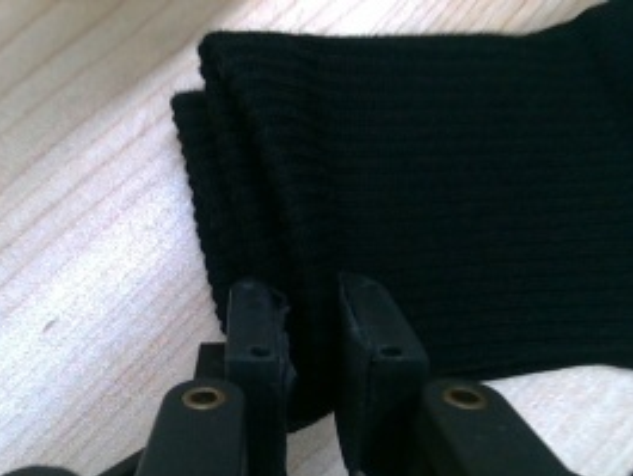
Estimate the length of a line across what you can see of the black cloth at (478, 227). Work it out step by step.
Actual span ≈ 6.9 cm
Edge pixels: (463, 37), (491, 376)
Apparent span = √((491 − 463)² + (376 − 37)²) = 340 px
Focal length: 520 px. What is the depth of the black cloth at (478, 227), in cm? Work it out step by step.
Distance = focal length × actual span / apparent span = 520 × 6.9 / 340 = 10.6 cm
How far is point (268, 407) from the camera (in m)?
0.075
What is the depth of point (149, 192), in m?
0.116
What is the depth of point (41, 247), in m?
0.114
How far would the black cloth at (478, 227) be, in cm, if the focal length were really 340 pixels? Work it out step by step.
Distance = focal length × actual span / apparent span = 340 × 6.9 / 340 = 6.9 cm
